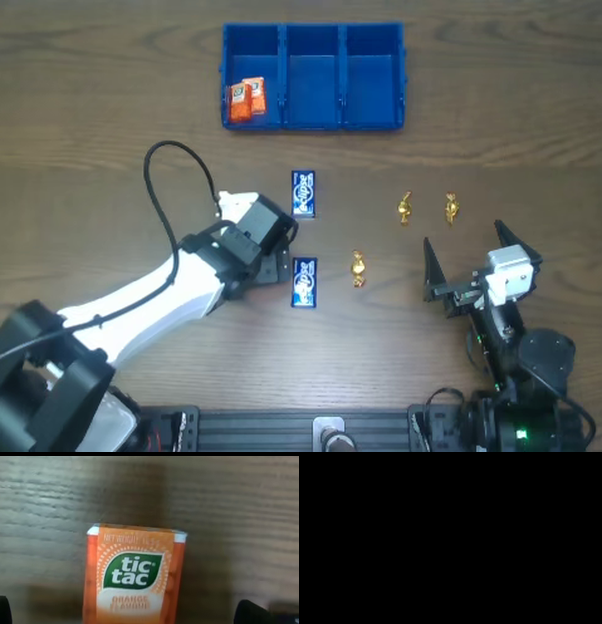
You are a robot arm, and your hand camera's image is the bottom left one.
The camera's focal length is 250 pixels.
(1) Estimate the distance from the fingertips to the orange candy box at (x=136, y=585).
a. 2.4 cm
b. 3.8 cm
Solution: a
